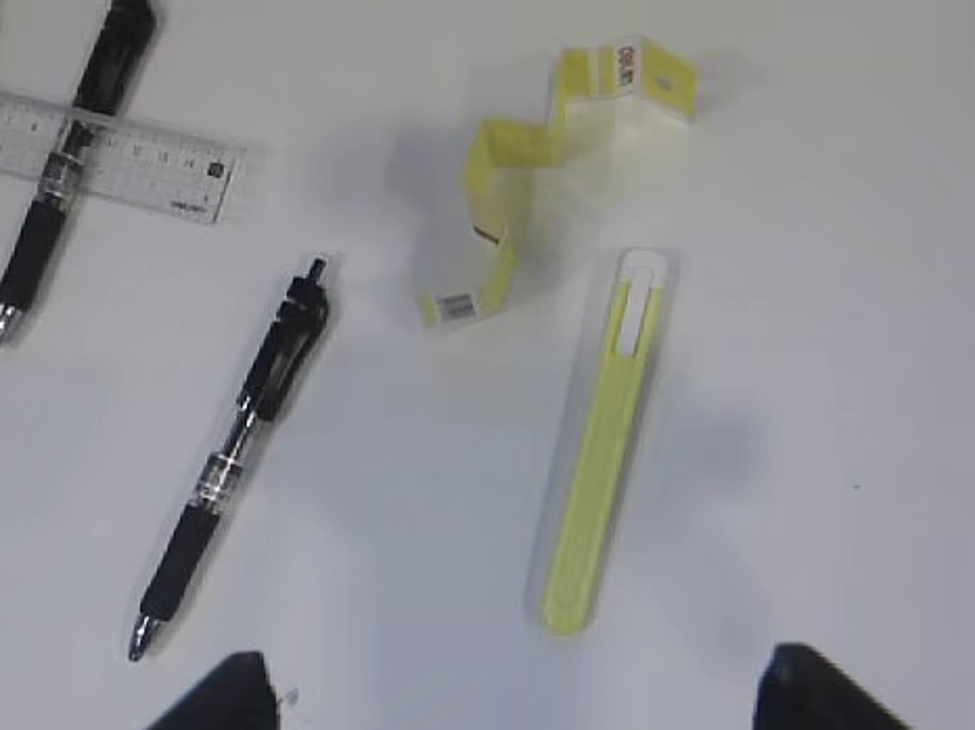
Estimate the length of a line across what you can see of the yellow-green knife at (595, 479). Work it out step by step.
Physical span ~ 12.6 cm
Endpoints: (560, 631), (649, 252)
Span in pixels = sqrt((649 - 560)**2 + (631 - 252)**2) = 389 px
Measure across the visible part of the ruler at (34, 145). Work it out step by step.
Physical span ~ 2.8 cm
Endpoints: (26, 179), (45, 102)
Span in pixels = sqrt((45 - 26)**2 + (179 - 102)**2) = 79 px
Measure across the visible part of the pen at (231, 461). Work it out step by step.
Physical span ~ 13.9 cm
Endpoints: (132, 660), (320, 284)
Span in pixels = sqrt((320 - 132)**2 + (660 - 284)**2) = 420 px
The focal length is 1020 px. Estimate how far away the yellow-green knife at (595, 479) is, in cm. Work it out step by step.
Distance from the camera = focal length * physical span / span in pixels = 1020 * 12.6 / 389 = 33.0 cm
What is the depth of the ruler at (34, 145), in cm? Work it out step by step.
Distance from the camera = focal length * physical span / span in pixels = 1020 * 2.8 / 79 = 36.2 cm
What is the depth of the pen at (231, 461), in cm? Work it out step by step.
Distance from the camera = focal length * physical span / span in pixels = 1020 * 13.9 / 420 = 33.8 cm
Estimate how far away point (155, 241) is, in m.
0.37
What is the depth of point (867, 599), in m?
0.32
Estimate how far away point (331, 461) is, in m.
0.35
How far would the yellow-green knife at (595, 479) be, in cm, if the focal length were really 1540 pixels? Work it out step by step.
Distance from the camera = focal length * physical span / span in pixels = 1540 * 12.6 / 389 = 49.9 cm
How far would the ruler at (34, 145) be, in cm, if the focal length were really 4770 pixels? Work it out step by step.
Distance from the camera = focal length * physical span / span in pixels = 4770 * 2.8 / 79 = 169.1 cm
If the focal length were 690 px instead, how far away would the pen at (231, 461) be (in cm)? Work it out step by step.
Distance from the camera = focal length * physical span / span in pixels = 690 * 13.9 / 420 = 22.8 cm
